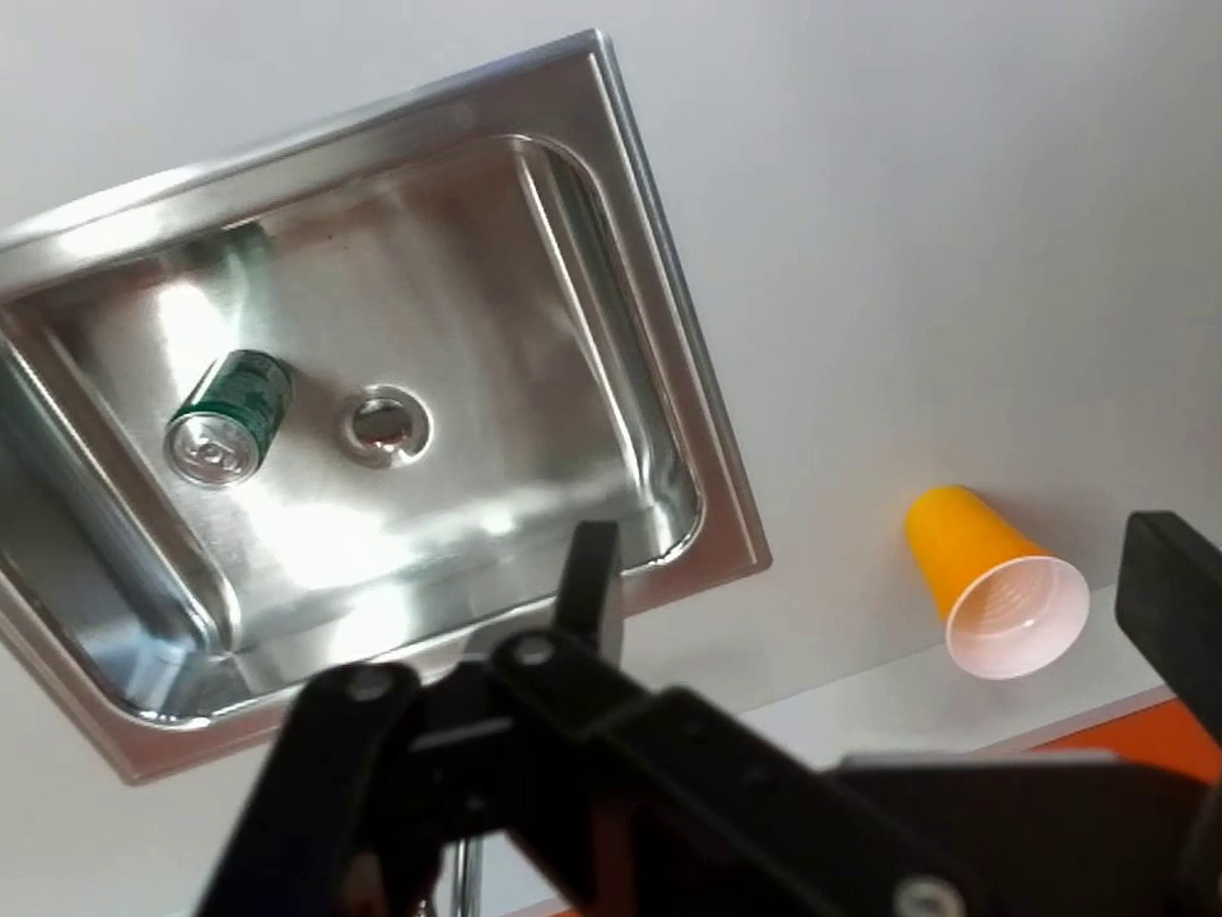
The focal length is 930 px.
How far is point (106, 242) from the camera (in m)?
0.50
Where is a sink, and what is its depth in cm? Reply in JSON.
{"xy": [662, 306], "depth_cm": 56.7}
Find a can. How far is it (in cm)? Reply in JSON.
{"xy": [243, 395], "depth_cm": 58.8}
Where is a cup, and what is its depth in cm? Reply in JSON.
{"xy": [968, 549], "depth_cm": 59.3}
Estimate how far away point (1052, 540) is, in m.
0.70
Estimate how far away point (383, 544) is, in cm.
72.0
